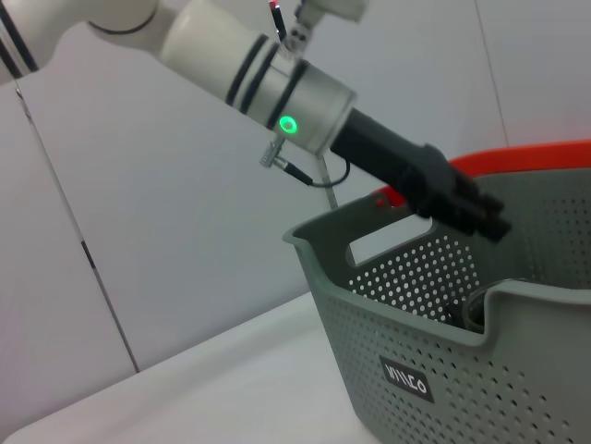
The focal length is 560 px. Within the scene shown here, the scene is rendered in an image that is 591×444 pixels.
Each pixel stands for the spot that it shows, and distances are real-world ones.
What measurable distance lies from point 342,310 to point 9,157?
1.921 feet

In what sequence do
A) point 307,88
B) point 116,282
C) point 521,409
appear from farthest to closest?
point 116,282, point 307,88, point 521,409

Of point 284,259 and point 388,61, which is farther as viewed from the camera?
point 284,259

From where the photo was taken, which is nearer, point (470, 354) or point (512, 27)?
point (470, 354)

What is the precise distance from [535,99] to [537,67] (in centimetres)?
3.1

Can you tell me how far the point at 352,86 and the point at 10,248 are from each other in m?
0.543

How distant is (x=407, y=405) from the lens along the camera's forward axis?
408mm

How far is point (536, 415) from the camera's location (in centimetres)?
29.0

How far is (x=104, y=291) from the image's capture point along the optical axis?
86.0cm

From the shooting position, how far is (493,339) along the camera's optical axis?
28.9 cm

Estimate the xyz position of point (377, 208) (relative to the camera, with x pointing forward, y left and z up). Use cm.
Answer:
(58.1, -7.9, 1.6)

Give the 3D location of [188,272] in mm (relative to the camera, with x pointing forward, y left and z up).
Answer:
(900, 181, -78)

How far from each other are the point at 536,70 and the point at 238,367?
1.654ft

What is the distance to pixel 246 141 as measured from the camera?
2.988 feet

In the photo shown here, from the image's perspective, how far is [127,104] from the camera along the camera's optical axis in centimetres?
84.2

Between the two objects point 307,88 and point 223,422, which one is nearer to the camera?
point 307,88

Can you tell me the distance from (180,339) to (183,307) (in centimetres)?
5.3

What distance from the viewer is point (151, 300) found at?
0.884 m

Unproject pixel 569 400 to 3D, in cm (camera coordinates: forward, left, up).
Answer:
(26.5, -12.6, -8.3)

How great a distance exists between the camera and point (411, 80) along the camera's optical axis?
2.308 feet

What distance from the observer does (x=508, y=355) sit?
11.32 inches

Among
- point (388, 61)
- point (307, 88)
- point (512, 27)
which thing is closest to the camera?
point (307, 88)

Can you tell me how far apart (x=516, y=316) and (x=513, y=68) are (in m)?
0.371
